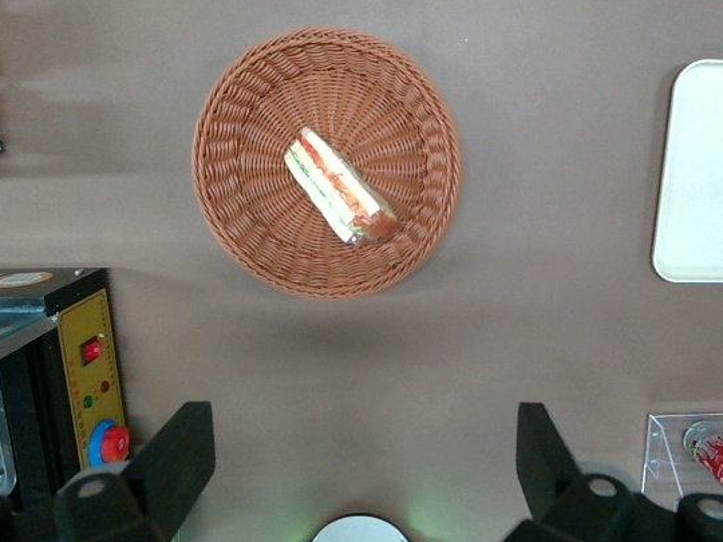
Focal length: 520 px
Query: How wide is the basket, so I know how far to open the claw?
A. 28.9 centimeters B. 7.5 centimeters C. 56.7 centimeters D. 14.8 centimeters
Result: A
